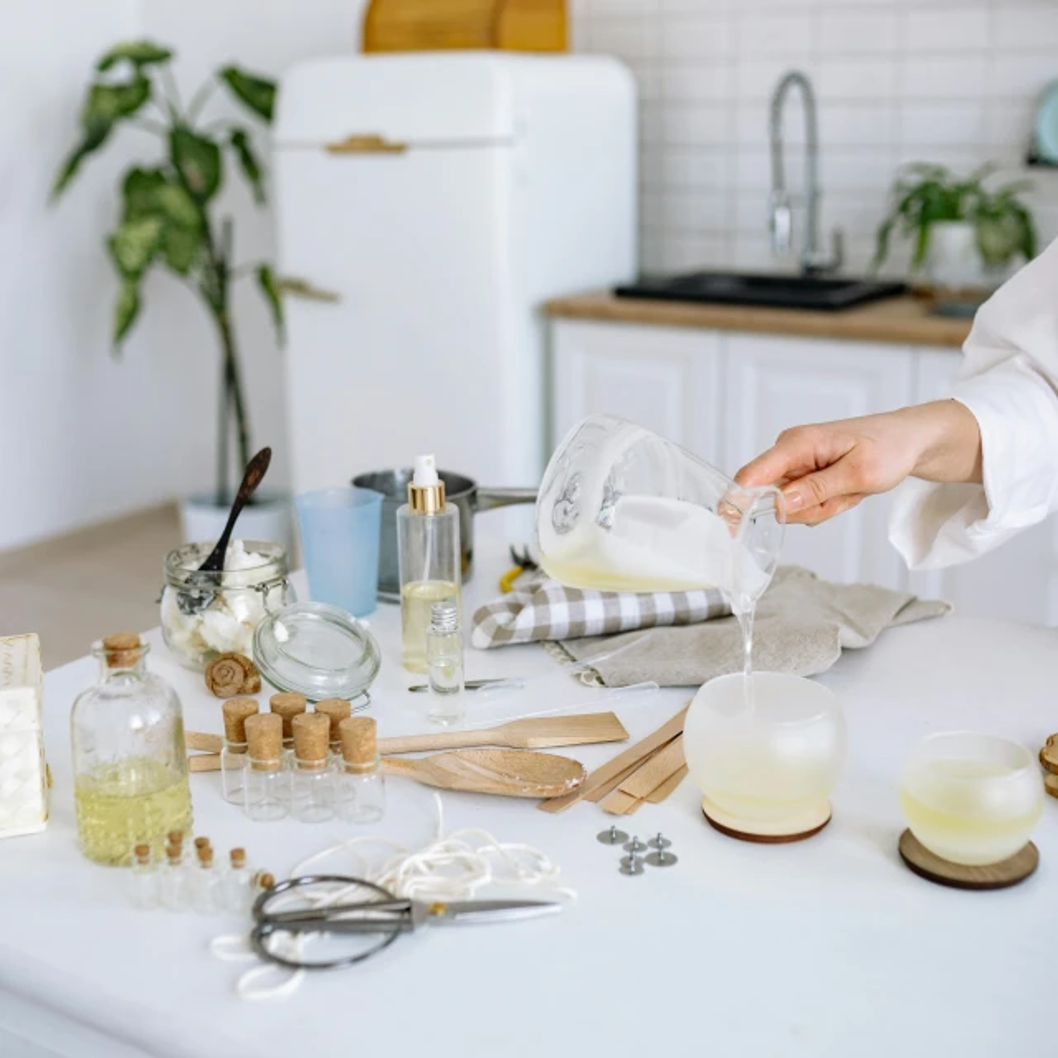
Query: What gripper opening do I need for the glass pitcher at (652, 518)?
(A) 0.3ft
(B) 0.7ft
Result: A
Query: length the scissors at (369, 918) please
(A) 1.2ft
(B) 0.6ft
(C) 2.5ft
Result: B
Query: What is the longest dimension of the glass pitcher at (652, 518)?
(A) 2.6ft
(B) 0.6ft
(C) 1.2ft
Result: B
Query: How far does the camera sit from the wooden spatula at (518, 733)?
(A) 8.7ft
(B) 5.0ft
Result: B
Query: What is the Euclidean distance between the glass pitcher at (652, 518) and the wooden spatula at (518, 733)?
(A) 0.6ft
(B) 1.0ft
Result: A
